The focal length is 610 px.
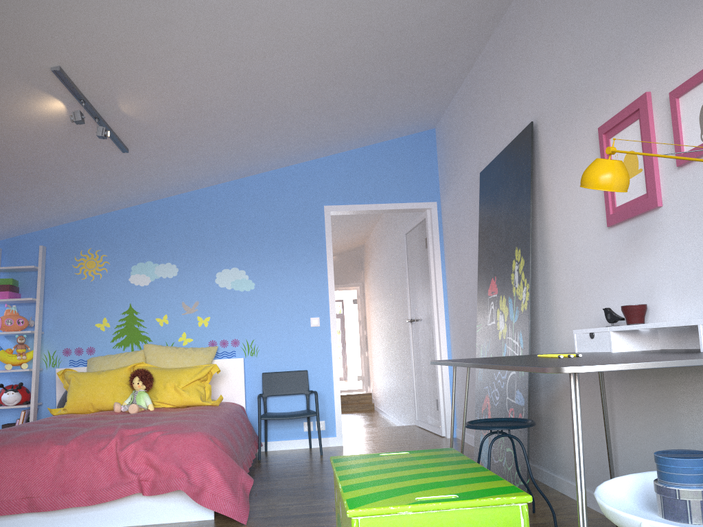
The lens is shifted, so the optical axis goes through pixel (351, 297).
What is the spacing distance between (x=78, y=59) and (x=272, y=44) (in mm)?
990

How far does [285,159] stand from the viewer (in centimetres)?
528

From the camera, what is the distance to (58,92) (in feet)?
10.3

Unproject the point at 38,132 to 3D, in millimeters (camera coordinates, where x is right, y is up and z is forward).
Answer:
(-1810, 948, 3511)

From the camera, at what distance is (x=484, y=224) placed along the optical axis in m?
4.11

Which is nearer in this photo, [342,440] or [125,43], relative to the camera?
[125,43]

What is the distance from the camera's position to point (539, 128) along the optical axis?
3308mm

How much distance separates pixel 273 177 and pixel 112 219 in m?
1.44

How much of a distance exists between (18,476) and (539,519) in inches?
98.9

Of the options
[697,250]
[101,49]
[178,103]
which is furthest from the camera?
[178,103]

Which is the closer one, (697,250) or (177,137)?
(697,250)

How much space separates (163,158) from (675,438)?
3.71 m

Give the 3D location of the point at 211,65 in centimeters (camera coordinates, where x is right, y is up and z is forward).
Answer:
(-77, 127, 333)

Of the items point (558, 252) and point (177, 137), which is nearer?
point (558, 252)

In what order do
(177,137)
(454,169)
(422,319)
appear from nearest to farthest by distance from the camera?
1. (177,137)
2. (454,169)
3. (422,319)

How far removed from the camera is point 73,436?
129 inches

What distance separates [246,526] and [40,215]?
3291 millimetres

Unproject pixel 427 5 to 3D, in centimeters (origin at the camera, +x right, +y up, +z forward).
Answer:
(42, 161, 336)

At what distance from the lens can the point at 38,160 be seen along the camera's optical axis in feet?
12.7

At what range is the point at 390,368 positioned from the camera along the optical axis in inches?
359

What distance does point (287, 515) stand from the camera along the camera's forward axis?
10.1 feet

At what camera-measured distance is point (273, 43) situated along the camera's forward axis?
3.29 meters

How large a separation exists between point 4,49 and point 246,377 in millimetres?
3211
